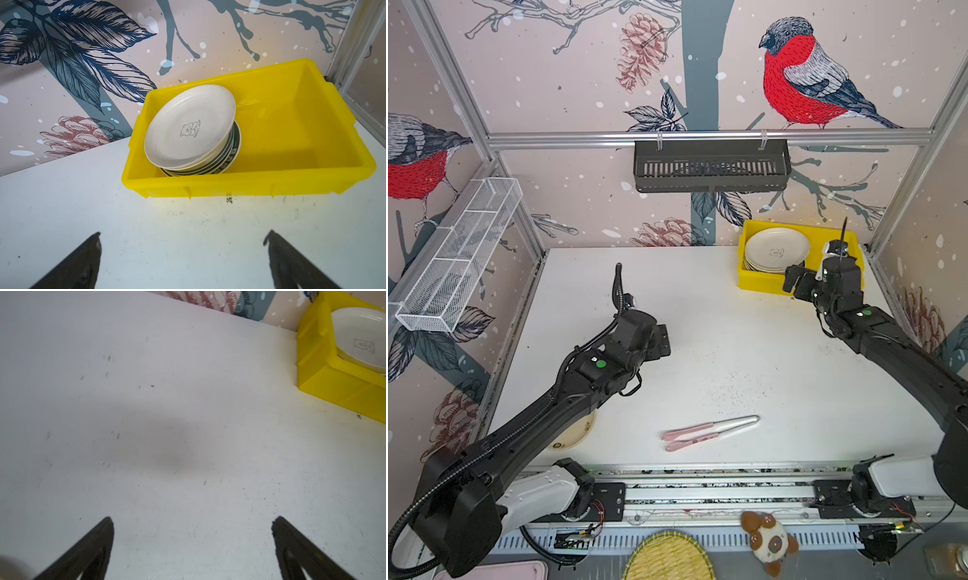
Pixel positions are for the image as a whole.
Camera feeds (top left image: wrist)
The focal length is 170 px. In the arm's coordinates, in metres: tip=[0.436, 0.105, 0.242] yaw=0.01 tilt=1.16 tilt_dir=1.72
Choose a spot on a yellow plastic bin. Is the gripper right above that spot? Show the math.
Yellow plastic bin: at (283, 177)
Where the gripper would land: (226, 271)
Gap right in the picture: about 0.101 m
Gap up in the picture: about 0.090 m
Picture right, in the arm's axes = (cos(yaw), sin(yaw)) = (cos(0.01), sin(0.01)) = (1.000, 0.010)
Picture up, in the arm's axes = (-sin(yaw), cos(yaw)) = (-0.010, 1.000)
Move = gap right * picture right + gap up * picture up = 0.101 * (1.000, 0.010) + 0.090 * (-0.010, 1.000) = (0.100, 0.091) m
New position = tip + move = (0.436, 0.105) + (0.100, 0.091) = (0.536, 0.196) m
Distance to move = sqrt(0.100^2 + 0.091^2) = 0.135 m
Lined up (within 0.02 m)? 0.135 >= 0.02, so no
